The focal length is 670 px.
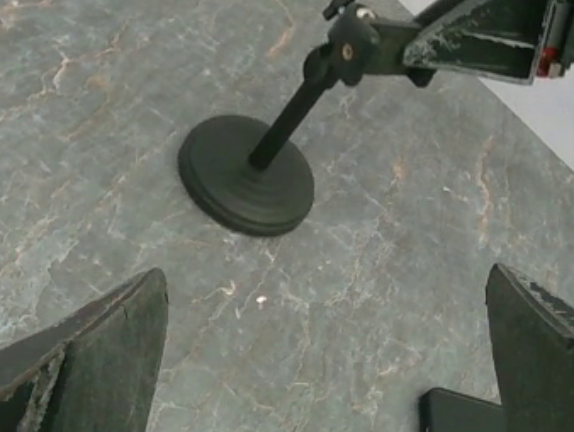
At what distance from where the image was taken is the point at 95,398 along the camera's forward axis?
10.7cm

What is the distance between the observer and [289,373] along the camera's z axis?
45.0cm

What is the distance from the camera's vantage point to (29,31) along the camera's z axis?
0.525m

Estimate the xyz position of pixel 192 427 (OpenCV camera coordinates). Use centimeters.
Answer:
(-5.5, 12.4, 39.8)

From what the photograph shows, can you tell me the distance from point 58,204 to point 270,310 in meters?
0.159

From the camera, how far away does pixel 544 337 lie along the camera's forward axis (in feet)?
0.350

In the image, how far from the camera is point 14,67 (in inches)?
19.55

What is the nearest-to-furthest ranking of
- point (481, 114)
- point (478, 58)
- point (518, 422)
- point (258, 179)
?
point (518, 422) → point (478, 58) → point (258, 179) → point (481, 114)

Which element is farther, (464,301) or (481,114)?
(481,114)

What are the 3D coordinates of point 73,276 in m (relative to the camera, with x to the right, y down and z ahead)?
(-0.131, 0.037, 0.421)

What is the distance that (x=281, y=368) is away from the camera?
0.449 metres

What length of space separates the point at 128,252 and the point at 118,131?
0.348 feet

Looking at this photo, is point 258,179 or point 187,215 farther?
point 258,179

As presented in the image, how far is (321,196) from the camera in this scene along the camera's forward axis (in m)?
0.566

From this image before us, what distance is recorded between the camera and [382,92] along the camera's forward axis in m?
0.708

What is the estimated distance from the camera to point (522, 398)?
12.0cm

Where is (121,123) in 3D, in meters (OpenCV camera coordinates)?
(-0.125, -0.071, 0.513)

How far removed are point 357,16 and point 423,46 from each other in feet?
0.145

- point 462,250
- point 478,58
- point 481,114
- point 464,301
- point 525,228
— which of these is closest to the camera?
point 478,58

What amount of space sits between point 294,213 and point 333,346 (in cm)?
10.9

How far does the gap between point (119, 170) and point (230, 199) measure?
81 millimetres

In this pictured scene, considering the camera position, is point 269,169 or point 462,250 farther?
point 462,250

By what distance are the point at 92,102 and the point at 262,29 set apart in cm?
22.8
